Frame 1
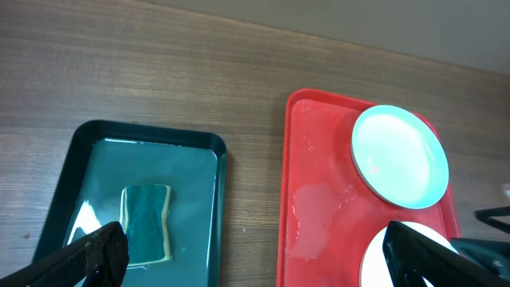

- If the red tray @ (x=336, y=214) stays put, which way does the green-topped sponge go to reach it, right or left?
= right
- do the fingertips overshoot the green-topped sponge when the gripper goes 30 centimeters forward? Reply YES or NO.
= YES.
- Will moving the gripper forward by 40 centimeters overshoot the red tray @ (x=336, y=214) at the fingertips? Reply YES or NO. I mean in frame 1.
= YES.
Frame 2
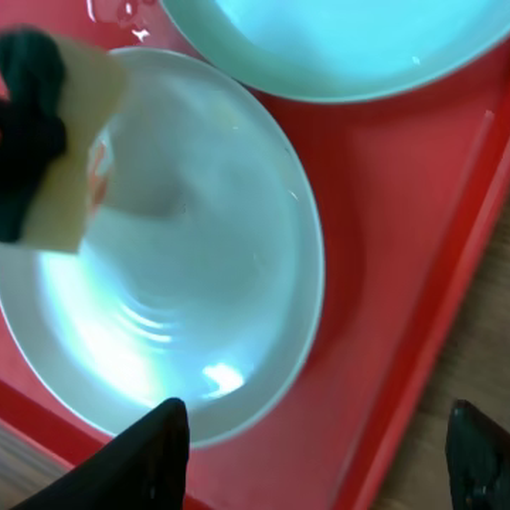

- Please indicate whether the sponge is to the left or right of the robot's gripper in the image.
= left
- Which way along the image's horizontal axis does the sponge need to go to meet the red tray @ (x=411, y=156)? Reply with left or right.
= right
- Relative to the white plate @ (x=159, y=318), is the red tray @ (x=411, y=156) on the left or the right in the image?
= right
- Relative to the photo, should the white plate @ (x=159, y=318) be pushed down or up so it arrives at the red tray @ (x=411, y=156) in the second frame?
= up
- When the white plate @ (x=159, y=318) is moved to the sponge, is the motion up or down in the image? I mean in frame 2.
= up
